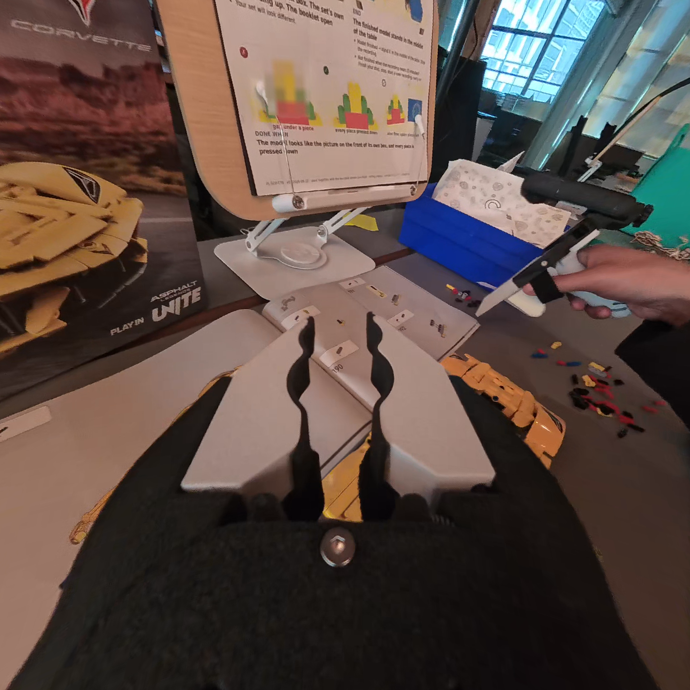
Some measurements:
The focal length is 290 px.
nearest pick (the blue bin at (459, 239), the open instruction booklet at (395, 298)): open instruction booklet
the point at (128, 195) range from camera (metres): 0.226
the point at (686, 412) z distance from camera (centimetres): 27.2
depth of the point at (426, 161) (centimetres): 41.8
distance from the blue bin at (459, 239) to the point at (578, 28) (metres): 7.166
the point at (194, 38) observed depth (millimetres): 211
